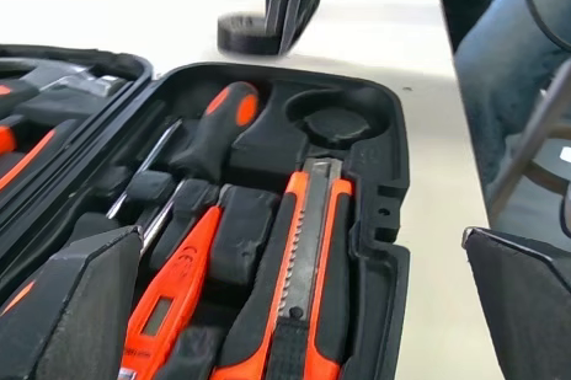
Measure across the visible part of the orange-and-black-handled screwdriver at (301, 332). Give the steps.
Physical span ~ 3.6 cm
Edge pixels: (241, 311), (343, 347)
Apparent span = sqrt((343 - 241)**2 + (347 - 311)**2) = 108 px
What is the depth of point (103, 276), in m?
0.080
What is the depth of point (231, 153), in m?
0.243
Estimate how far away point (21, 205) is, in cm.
20.0
